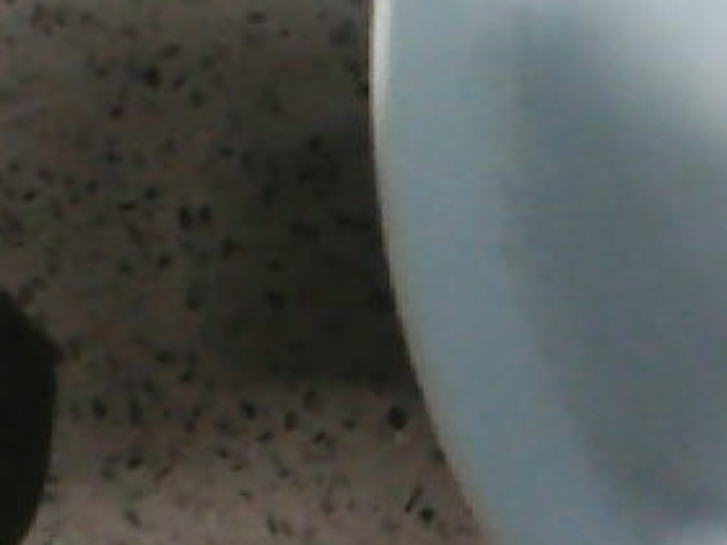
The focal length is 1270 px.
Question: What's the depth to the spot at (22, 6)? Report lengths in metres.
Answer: Roughly 0.140m.

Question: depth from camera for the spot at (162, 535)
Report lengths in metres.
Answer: Roughly 0.153m.

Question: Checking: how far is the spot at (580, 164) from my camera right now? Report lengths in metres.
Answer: Roughly 0.135m.

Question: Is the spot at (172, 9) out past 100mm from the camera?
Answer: Yes.

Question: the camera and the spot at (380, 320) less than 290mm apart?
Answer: Yes.

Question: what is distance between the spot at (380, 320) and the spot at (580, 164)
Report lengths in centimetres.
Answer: Roughly 2.8cm.

